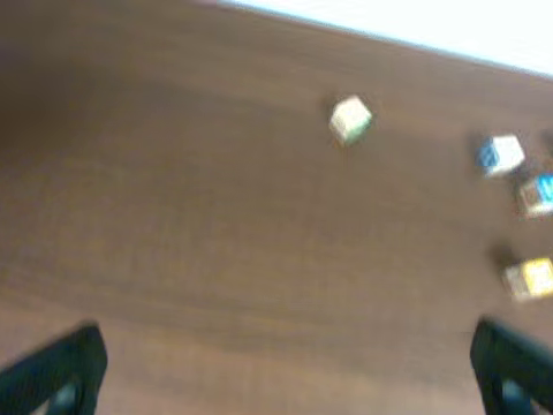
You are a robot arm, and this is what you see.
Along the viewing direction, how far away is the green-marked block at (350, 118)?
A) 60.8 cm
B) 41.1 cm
B

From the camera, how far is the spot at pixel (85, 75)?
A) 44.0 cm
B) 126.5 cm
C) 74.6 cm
A

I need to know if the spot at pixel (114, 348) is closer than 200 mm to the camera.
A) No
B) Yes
A

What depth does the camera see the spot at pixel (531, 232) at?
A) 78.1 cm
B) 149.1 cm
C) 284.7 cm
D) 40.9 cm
D

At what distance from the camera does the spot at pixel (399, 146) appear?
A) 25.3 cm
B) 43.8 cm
B

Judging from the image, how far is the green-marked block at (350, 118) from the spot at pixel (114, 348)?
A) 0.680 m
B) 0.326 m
B

